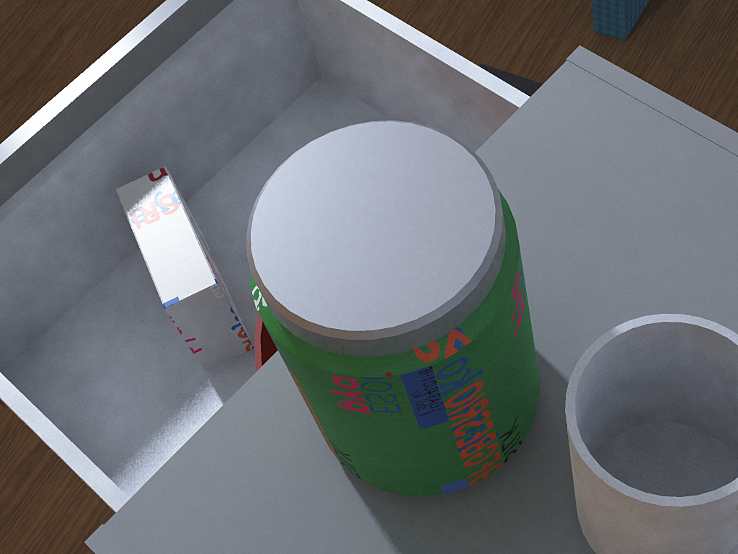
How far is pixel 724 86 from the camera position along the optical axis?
6.680 ft

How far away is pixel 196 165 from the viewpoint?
71.7cm

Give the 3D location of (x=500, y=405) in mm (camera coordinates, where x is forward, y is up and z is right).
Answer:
(435, -44, 45)

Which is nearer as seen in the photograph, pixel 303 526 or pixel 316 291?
pixel 316 291

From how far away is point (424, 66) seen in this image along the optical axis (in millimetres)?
648

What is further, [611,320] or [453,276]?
[611,320]

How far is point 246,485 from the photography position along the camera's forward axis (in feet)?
1.620

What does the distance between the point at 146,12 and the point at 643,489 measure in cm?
205.2

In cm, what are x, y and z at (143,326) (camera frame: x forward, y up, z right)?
(69.0, -2.7, -12.3)

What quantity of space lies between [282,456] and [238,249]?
0.747 feet

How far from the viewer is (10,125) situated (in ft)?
7.471

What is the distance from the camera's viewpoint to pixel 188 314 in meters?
0.621

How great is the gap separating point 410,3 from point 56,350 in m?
1.666

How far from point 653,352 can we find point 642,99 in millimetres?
168

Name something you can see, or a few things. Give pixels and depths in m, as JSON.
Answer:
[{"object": "jar", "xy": [398, 304], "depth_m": 0.376}]

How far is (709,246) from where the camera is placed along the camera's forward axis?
0.511 meters

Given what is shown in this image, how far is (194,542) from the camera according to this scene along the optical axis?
486 millimetres

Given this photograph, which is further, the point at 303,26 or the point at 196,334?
the point at 303,26
